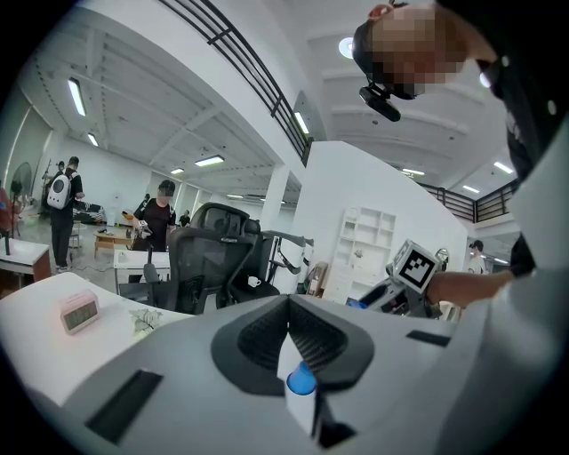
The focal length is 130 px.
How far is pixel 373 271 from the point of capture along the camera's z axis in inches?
84.27

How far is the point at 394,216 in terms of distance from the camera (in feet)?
6.95

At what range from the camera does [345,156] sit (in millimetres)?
2753

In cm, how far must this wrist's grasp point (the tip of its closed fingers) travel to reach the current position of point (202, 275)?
76.7

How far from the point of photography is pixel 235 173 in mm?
3717

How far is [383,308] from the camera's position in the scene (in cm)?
18.7

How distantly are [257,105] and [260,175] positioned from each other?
199.4 cm

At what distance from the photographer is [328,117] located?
3.96 meters

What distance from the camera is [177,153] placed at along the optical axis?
291.1 cm

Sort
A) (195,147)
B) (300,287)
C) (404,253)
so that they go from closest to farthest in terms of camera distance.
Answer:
(404,253)
(300,287)
(195,147)

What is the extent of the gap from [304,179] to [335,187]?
2.665 feet

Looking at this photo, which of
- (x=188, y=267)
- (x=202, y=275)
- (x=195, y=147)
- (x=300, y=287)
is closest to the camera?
(x=188, y=267)

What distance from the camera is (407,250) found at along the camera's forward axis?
0.614ft

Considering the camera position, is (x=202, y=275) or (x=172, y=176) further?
(x=172, y=176)

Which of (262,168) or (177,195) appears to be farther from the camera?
(177,195)

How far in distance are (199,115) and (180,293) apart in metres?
2.47

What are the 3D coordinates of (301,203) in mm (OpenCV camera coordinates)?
(419, -593, 3087)

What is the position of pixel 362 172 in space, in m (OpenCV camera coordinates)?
(1.691, -1.201, 2.538)

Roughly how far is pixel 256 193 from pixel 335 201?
318.8cm

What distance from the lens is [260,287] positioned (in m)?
1.37

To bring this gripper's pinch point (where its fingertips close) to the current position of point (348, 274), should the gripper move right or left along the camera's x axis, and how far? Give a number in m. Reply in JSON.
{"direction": "right", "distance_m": 1.027}

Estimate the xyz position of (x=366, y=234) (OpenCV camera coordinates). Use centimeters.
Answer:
(154.8, 11.0, 227.8)

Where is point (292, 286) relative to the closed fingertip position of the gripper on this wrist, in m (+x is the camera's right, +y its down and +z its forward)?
(0.115, 0.746, 1.637)

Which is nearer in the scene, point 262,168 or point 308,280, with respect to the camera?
point 308,280

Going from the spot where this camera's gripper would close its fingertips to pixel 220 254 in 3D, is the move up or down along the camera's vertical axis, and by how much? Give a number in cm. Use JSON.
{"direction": "down", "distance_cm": 9.5}

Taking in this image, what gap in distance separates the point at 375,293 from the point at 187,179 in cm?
627.6

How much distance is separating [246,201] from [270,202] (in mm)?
3354
